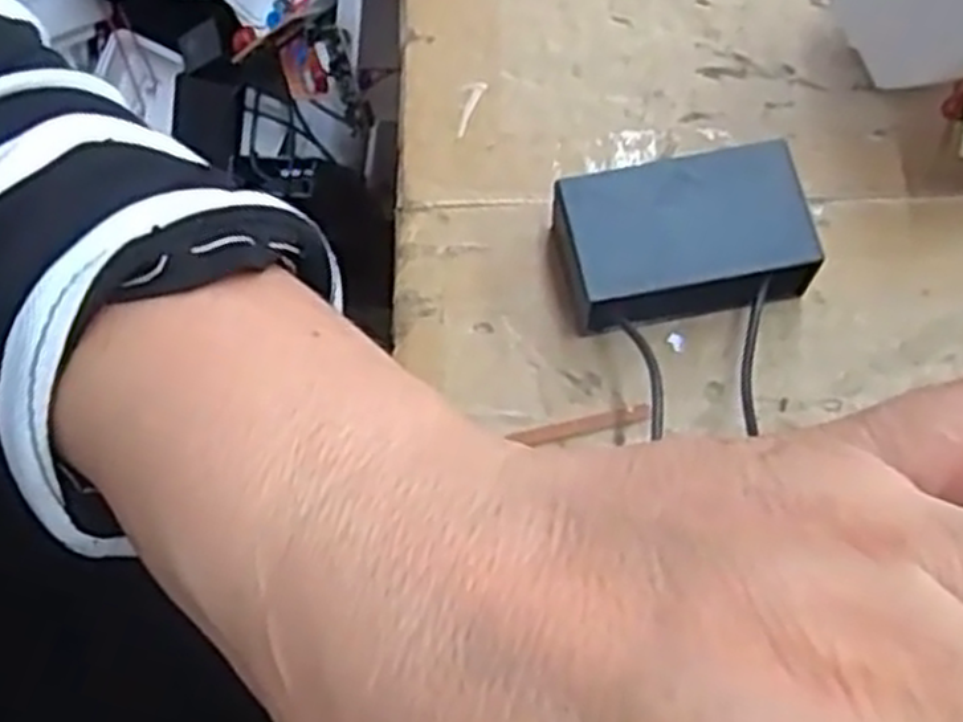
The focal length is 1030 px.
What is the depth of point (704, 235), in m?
0.202
